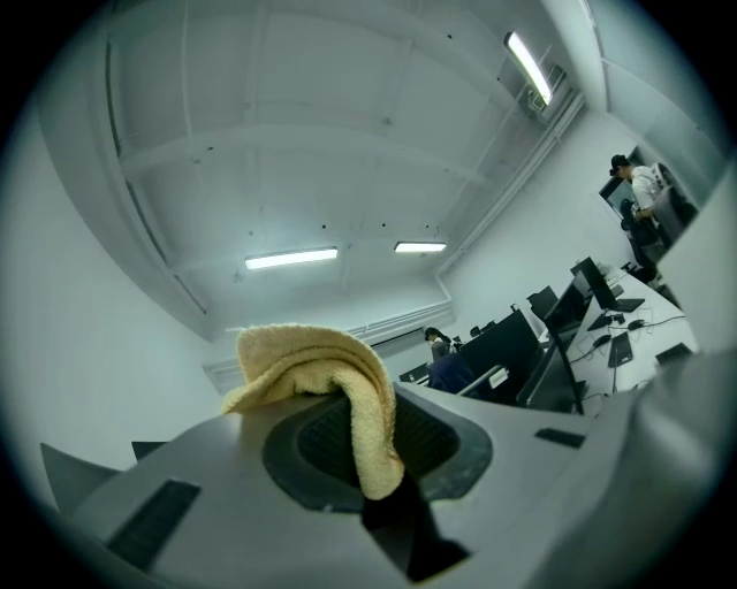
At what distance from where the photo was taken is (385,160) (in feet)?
6.596

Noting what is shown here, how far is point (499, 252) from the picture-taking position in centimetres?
307.3

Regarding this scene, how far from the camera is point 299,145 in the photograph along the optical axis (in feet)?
4.938

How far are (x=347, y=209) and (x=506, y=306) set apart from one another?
3.609m

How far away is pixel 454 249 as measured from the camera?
12.656 feet

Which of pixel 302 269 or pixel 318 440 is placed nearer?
pixel 318 440

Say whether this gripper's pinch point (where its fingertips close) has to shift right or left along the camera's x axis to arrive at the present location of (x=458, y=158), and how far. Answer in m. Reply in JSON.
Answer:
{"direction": "right", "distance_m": 1.442}

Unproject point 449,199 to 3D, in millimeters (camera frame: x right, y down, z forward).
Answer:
(1547, -1870, 2981)

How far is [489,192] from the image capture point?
112.13 inches

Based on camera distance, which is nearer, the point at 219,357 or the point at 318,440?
the point at 318,440

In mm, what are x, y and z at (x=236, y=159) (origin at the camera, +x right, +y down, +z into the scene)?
(-1458, -1478, 1311)

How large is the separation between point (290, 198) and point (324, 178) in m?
0.511

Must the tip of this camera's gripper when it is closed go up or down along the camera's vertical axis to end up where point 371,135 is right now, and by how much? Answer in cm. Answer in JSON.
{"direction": "up", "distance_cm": 199.6}

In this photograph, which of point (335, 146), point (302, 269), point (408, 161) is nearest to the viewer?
point (335, 146)

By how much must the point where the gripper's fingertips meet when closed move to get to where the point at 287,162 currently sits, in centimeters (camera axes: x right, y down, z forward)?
(-97.8, -159.3, 150.5)

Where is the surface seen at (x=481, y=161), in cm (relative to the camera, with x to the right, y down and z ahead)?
(201.2, -241.7, 235.7)

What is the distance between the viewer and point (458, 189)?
2.810 meters

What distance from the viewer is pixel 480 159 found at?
2231mm

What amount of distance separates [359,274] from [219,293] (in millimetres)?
2895

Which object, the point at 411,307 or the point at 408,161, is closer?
the point at 408,161

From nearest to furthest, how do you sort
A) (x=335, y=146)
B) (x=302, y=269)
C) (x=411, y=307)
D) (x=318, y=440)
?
(x=318, y=440) < (x=335, y=146) < (x=302, y=269) < (x=411, y=307)

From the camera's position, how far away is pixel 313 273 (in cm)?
327.4

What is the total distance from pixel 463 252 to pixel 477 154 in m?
2.156

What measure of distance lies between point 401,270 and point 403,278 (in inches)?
8.55

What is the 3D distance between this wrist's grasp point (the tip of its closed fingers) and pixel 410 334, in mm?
4240

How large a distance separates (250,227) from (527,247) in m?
4.679

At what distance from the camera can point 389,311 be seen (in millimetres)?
3787
